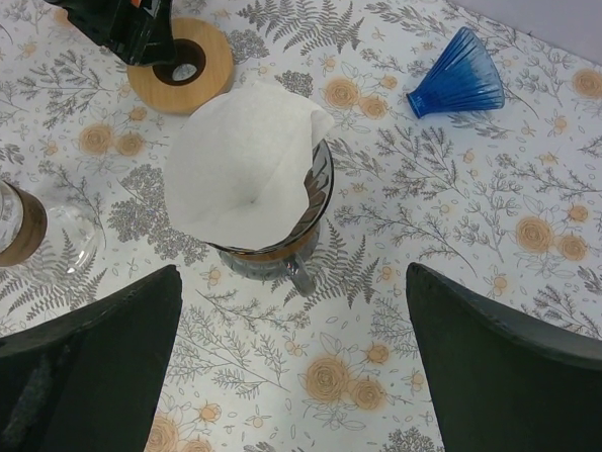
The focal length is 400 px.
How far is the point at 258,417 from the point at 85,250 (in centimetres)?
25.0

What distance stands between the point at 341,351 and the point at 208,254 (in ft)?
0.553

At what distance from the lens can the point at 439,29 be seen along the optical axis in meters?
0.483

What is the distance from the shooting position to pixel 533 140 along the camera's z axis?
1.468ft

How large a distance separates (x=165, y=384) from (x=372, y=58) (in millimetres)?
429

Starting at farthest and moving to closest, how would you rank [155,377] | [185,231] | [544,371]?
1. [185,231]
2. [155,377]
3. [544,371]

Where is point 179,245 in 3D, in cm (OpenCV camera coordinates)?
(-12.9, 2.0, 42.1)

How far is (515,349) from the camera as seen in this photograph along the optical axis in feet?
0.248

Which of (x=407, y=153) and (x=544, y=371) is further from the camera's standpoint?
(x=407, y=153)

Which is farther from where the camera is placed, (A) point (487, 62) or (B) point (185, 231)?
(A) point (487, 62)

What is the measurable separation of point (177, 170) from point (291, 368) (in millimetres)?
240

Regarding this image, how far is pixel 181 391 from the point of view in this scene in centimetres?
38.6

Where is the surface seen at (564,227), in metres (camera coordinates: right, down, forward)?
(0.282, 0.001, 0.423)

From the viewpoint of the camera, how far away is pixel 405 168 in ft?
1.443

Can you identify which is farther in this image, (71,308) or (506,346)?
(71,308)

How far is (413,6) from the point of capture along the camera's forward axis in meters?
0.491

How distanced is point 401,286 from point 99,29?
0.382 metres

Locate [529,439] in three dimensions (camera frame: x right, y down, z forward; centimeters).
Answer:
(4.2, 3.9, 7.3)

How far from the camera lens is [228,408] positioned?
1.255 ft

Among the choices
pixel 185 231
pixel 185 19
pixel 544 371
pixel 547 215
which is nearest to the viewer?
pixel 544 371

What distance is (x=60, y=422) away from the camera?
73 mm

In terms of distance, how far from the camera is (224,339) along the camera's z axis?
398 millimetres

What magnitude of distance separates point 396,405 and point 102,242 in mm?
345
